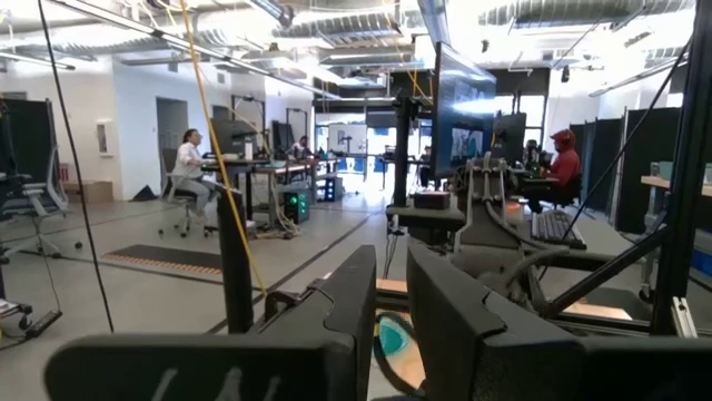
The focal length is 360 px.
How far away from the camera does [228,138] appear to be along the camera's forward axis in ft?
12.822

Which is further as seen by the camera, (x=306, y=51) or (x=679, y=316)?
(x=306, y=51)

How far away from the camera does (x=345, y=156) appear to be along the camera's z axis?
5227 millimetres

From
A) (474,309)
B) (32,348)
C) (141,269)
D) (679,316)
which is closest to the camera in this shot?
(474,309)

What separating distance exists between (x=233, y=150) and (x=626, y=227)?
4.106m

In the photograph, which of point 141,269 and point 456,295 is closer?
point 456,295

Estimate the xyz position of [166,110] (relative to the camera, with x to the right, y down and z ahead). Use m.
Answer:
(-3.147, -1.525, 5.848)

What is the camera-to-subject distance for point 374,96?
522.9cm

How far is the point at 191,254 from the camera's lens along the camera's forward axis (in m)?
3.631

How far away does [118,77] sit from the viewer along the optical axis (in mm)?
5501

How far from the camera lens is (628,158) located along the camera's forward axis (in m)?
3.541

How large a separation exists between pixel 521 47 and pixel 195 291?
15.443 ft

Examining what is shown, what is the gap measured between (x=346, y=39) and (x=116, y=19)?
2562 mm

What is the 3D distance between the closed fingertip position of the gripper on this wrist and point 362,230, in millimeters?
4442

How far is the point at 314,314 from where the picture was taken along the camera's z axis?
0.064 m

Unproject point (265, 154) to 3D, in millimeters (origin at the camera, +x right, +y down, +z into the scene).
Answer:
(-1124, -599, 4326)

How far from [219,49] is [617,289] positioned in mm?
5179

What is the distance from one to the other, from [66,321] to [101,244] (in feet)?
5.707

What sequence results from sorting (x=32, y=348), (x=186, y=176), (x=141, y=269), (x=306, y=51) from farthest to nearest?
(x=306, y=51), (x=186, y=176), (x=141, y=269), (x=32, y=348)

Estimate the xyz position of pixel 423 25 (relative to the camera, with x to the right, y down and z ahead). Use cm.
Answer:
(71.3, -198.7, 398.1)

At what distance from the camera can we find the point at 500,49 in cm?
472.1

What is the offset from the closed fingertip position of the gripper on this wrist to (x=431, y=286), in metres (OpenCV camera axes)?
(0.006, 0.000, -0.027)

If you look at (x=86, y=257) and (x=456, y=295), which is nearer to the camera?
(x=456, y=295)

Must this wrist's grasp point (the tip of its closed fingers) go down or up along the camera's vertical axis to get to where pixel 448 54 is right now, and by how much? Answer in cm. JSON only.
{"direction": "up", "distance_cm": 50.4}

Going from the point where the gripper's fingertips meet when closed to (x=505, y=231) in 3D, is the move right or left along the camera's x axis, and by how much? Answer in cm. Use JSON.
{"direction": "right", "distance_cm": 14.1}

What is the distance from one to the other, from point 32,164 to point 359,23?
3525 mm

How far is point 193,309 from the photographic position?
2.504 meters
